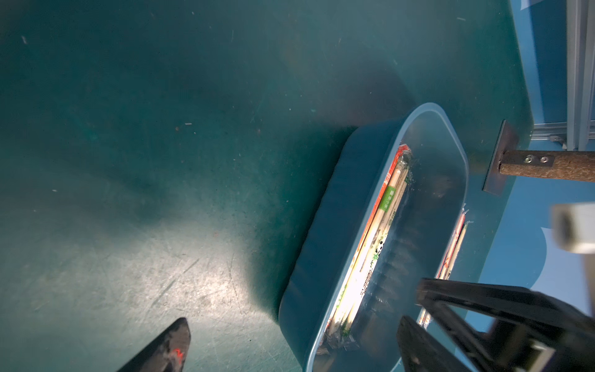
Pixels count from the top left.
- how far left or right do the fingers have to go to be in line with the storage box at <322, 245>
Give it in centimetres. A rough figure will do.
- 2 centimeters to the right
- What distance along the pointing axis separates the jaws from the storage box at <322, 245> (centimetres)? A rough figure will do.
- approx. 7 centimeters
